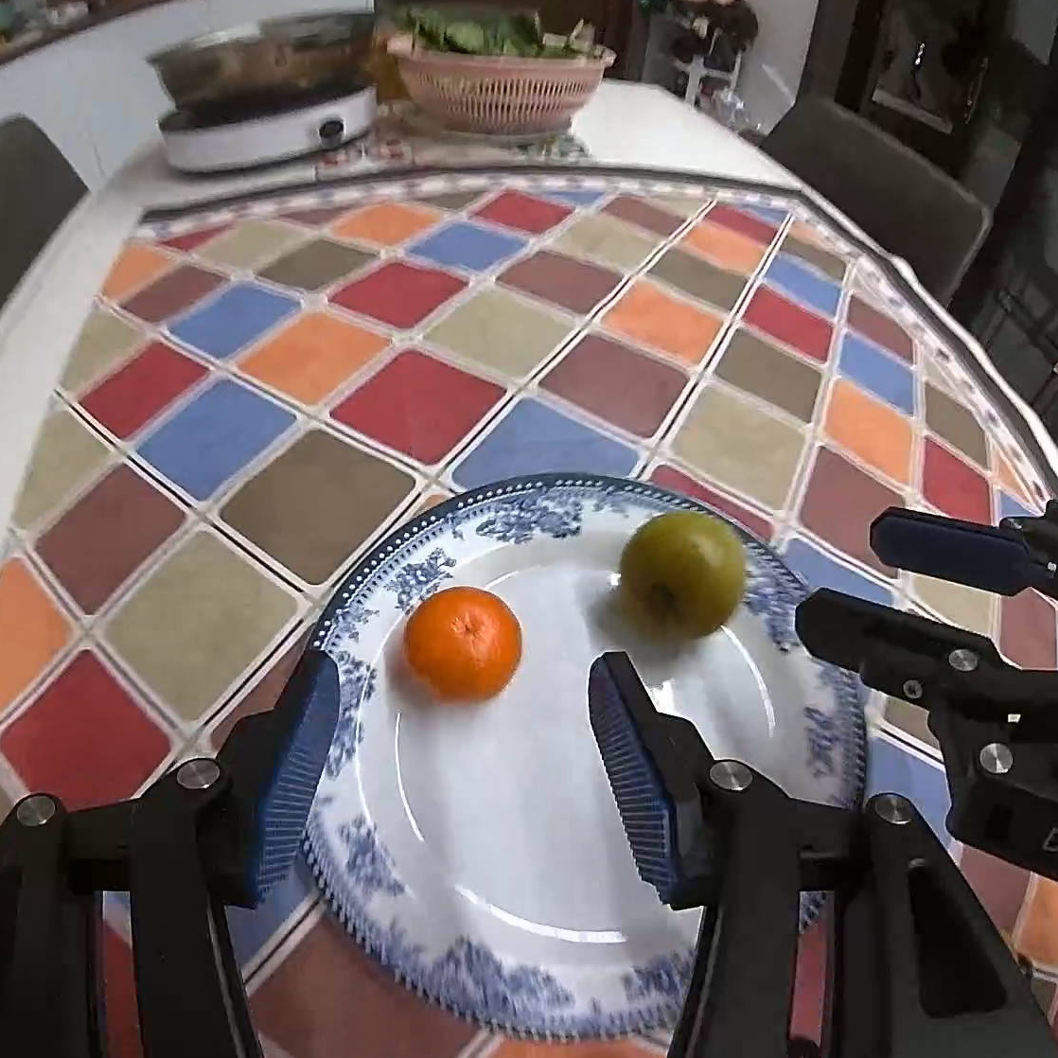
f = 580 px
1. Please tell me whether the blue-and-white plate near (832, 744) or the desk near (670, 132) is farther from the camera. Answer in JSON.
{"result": "desk"}
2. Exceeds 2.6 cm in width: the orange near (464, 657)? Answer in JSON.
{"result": true}
